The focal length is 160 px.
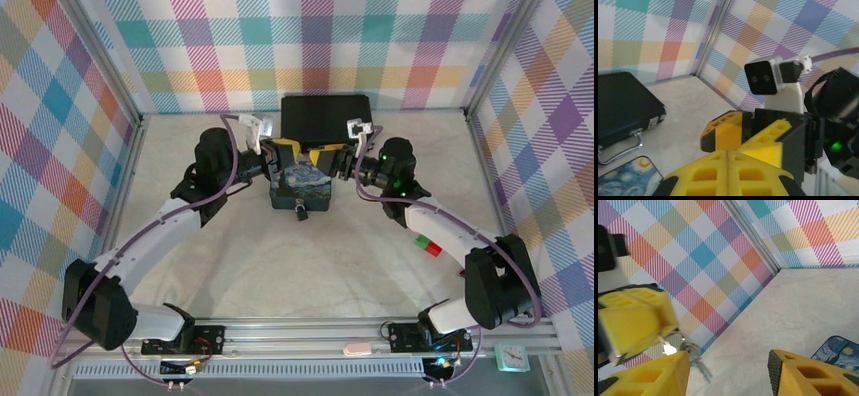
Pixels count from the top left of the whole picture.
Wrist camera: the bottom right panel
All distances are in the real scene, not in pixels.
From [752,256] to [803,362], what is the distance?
0.771 m

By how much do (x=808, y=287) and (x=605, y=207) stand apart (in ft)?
2.519

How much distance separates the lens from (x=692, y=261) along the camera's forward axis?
0.700 metres

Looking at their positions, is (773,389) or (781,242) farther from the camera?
(781,242)

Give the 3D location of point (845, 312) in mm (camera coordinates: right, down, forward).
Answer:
(292, 34, 390)

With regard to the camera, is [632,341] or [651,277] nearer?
[632,341]

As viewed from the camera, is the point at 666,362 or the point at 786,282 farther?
the point at 786,282

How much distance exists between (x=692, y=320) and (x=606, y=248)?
2.014 feet

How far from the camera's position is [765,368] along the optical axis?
1.410 ft

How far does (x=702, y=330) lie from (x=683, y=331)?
0.279 ft

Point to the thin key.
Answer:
(699, 365)

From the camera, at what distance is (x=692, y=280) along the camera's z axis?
71.3 cm

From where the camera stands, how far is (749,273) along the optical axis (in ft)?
2.651

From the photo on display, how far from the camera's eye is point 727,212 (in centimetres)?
72.2

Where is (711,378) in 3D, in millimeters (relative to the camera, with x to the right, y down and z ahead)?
(-51, 273, 544)

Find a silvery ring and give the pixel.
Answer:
(688, 348)

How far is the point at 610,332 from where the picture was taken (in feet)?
0.342

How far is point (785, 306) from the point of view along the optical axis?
0.557 metres

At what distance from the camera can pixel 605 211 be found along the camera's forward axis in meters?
0.569
